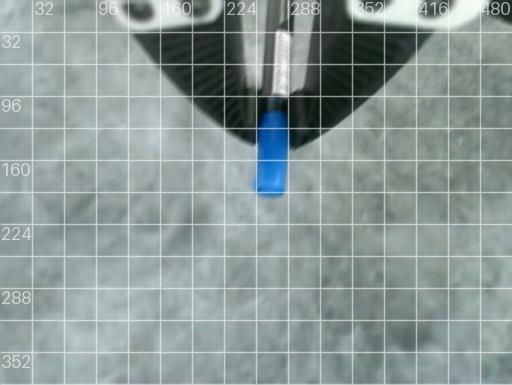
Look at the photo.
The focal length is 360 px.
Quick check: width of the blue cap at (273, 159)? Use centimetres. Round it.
approx. 1 cm
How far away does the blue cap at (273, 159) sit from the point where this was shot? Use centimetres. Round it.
approx. 12 cm
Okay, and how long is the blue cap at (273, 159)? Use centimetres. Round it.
approx. 3 cm
